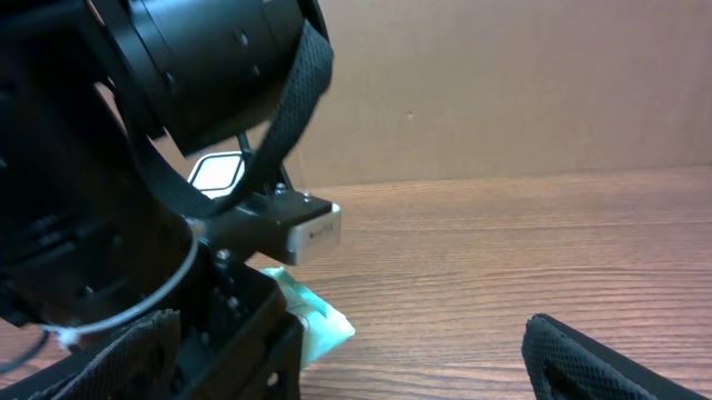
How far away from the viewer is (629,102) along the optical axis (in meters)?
0.54

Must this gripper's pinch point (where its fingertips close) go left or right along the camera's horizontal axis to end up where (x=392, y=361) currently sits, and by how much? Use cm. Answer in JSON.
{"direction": "right", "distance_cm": 3.3}

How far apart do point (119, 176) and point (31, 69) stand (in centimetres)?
3.5

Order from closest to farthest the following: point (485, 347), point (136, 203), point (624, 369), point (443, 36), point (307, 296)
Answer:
point (624, 369)
point (136, 203)
point (307, 296)
point (485, 347)
point (443, 36)

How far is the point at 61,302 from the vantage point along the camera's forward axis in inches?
4.29

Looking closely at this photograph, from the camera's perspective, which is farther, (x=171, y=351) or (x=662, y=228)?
(x=662, y=228)

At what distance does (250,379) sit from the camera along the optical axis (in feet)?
0.48

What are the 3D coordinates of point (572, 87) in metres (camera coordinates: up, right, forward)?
(0.168, 0.331, 0.539)

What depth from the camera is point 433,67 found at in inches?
21.61

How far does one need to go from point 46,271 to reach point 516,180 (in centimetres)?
61.1

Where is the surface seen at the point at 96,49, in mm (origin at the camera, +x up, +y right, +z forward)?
(40, -68, 95)

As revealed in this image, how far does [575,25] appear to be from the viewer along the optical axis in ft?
1.65

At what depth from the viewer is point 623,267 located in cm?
37.7

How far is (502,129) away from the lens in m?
0.58

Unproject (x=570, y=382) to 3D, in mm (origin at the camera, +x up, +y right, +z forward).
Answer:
(-39, 46, 76)

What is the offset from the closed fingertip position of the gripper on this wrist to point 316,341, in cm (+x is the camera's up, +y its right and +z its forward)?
(-4.5, -2.0, 10.5)

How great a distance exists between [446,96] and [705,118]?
38.7 centimetres

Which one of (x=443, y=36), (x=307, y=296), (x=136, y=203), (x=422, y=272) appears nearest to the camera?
(x=136, y=203)

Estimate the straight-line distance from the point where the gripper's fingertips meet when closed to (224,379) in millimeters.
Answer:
70

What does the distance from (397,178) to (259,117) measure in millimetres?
519

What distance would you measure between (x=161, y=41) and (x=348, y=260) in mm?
364

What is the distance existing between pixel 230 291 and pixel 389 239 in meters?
0.34

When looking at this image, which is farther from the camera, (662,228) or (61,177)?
(662,228)

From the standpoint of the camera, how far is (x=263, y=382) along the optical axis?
156 mm

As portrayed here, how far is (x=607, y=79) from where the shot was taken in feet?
1.74

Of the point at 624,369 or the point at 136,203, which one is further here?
the point at 136,203

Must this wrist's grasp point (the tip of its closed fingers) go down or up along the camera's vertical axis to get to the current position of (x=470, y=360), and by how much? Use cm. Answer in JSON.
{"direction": "down", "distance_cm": 9.8}
